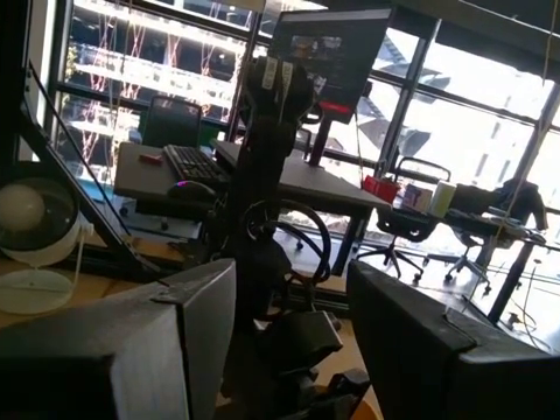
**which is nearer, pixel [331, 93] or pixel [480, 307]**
pixel [331, 93]

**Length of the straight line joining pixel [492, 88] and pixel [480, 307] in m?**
approx. 1.94 meters

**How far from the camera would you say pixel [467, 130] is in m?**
approx. 3.56 meters

